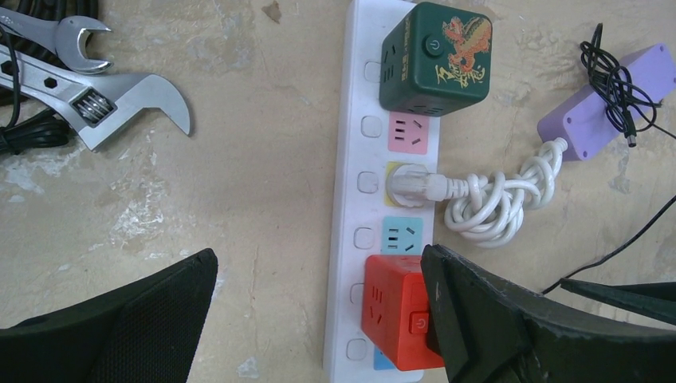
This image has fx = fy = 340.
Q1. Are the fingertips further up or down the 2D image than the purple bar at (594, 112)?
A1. In the 2D image, the fingertips appear further down.

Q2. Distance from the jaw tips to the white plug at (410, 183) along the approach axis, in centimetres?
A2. 8.6 cm.

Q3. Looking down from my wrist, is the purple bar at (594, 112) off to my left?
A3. no

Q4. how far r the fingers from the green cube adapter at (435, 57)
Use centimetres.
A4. Something like 13.6 cm.

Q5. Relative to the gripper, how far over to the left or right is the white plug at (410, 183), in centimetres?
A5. Approximately 5.6 cm right.

